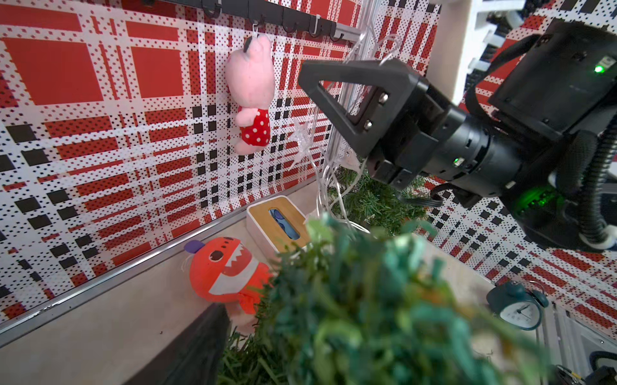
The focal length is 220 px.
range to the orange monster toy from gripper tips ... 33.6cm
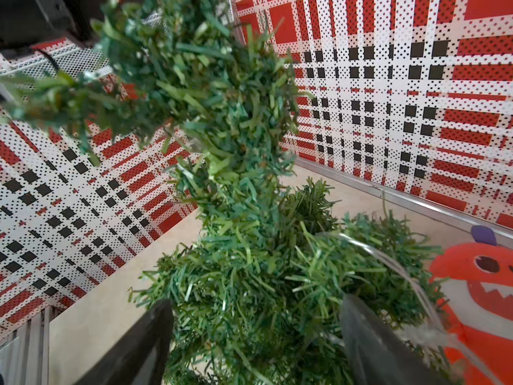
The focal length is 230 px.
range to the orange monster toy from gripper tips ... 33.1cm
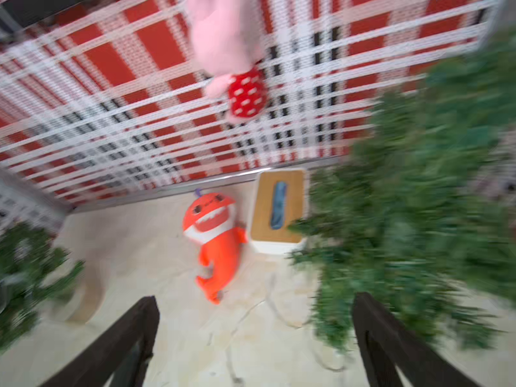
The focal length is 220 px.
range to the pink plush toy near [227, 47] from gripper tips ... 32.0cm
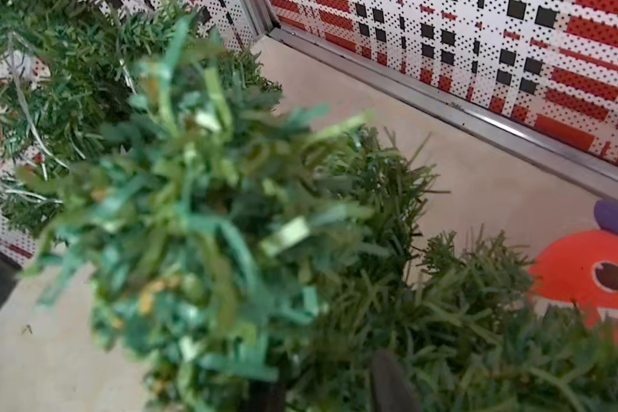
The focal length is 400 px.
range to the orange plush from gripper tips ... 31.0cm
